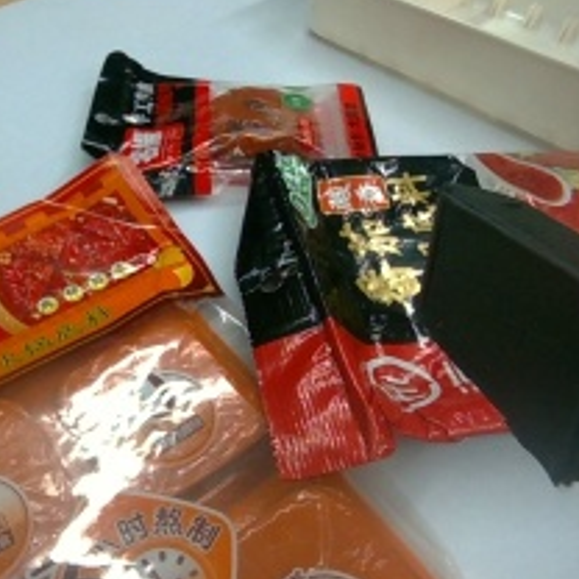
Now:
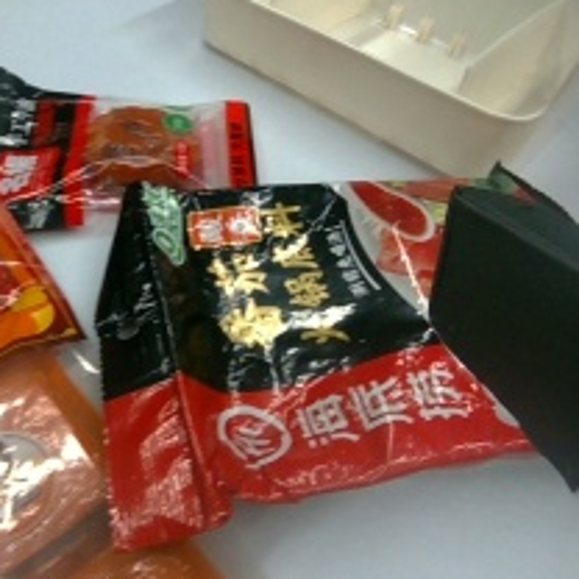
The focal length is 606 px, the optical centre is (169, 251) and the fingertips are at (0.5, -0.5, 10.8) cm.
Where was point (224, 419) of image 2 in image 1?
[371, 368]
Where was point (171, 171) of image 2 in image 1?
[296, 143]
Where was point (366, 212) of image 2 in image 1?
[496, 181]
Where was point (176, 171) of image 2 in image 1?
[302, 143]
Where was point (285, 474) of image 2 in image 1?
[442, 416]
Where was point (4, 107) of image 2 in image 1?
[125, 89]
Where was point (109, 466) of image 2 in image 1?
[266, 404]
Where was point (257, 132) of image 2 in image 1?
[371, 111]
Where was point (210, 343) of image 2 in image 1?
[349, 299]
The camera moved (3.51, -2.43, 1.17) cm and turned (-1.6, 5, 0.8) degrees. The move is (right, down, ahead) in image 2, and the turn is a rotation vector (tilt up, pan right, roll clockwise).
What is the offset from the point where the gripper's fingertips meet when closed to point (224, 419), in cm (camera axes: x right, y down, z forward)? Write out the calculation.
In image 1: (371, 368)
Lens distortion: small
With the camera's turn undone = (371, 368) rotated by (1.6, -5, -0.8) degrees = (314, 345)
Disparity in x = 314 - 224 = 90 px
Pixels from centre = 314 - 169 = 145 px
Depth = (focal length * move right - pixels from centre * move ahead) / disparity = (606 * 3.51 - 145 * 1.17) / 90 = (2127.06 - 169.65) / 90 = 1957.41 / 90 = 21.7 cm
Right of the camera = (x - centre x) * depth / focal length = (224 - 169) * 21.7 / 606 = 2.0 cm
Down from the camera = (y - centre y) * depth / focal length = (419 - 251) * 21.7 / 606 = 6.0 cm
From the fingertips = (right, down, depth) - fingertips = (2.0, 6.0, 21.7) - (0.5, -0.5, 10.8) = (1.5, 6.5, 10.9) cm
Between the fingers? no
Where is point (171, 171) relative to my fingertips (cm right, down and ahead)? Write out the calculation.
In image 1: (296, 143)
Lens distortion: small
With the camera's turn undone = (296, 143) rotated by (1.6, -5, -0.8) degrees = (241, 126)
Disparity in x = 241 - 171 = 70 px
Pixels from centre = 241 - 169 = 72 px
Depth = (focal length * move right - pixels from centre * move ahead) / disparity = (606 * 3.51 - 72 * 1.17) / 70 = (2127.06 - 84.24) / 70 = 2042.82 / 70 = 29.2 cm
Right of the camera = (x - centre x) * depth / focal length = (171 - 169) * 29.2 / 606 = 0.1 cm
Down from the camera = (y - centre y) * depth / focal length = (171 - 251) * 29.2 / 606 = -3.9 cm
From the fingertips = (right, down, depth) - fingertips = (0.1, -3.9, 29.2) - (0.5, -0.5, 10.8) = (-0.4, -3.4, 18.4) cm
Between the fingers? no
